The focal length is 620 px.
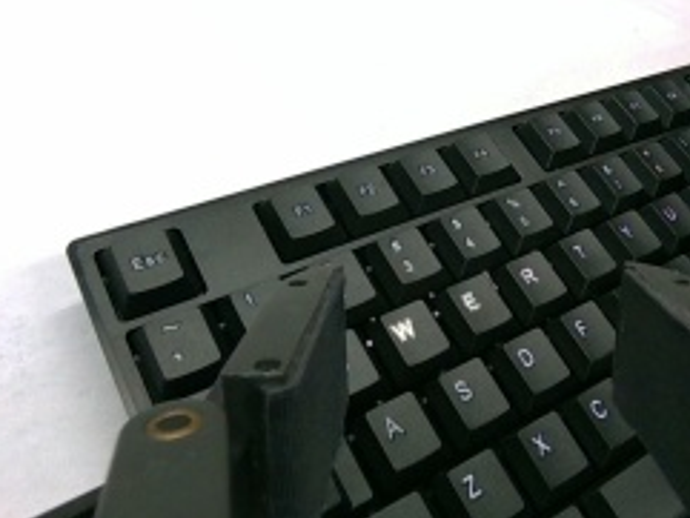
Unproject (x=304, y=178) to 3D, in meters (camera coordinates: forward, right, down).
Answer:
(0.168, -0.010, -0.021)

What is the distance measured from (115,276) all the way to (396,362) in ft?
0.214

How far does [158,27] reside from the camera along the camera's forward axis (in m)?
0.225

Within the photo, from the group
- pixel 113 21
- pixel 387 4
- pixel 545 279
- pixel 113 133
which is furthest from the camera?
pixel 387 4

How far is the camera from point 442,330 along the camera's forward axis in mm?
151

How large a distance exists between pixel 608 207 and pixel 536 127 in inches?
1.31

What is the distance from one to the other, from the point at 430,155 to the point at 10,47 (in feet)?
0.451

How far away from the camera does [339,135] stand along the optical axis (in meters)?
0.208

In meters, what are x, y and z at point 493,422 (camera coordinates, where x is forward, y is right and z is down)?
(0.136, 0.034, 0.037)

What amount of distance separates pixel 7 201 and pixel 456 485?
0.452 ft

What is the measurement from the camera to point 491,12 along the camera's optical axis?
260mm

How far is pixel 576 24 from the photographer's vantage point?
0.869ft

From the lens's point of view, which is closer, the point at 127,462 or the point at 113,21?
the point at 127,462

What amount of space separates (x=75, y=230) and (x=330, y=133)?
0.265ft

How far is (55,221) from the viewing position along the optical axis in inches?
6.95

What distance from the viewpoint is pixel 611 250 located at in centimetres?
17.0

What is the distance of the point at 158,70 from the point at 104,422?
0.388 feet

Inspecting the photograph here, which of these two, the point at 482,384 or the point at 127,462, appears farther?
the point at 482,384

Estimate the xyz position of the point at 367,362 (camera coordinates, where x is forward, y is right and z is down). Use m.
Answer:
(0.140, 0.006, 0.023)

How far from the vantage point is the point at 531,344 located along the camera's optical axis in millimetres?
147

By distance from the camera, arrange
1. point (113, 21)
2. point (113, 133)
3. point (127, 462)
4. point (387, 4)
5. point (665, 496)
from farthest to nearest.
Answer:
point (387, 4), point (113, 21), point (113, 133), point (665, 496), point (127, 462)

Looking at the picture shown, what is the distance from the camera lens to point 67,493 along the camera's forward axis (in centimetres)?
13.9

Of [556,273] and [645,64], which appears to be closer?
[556,273]
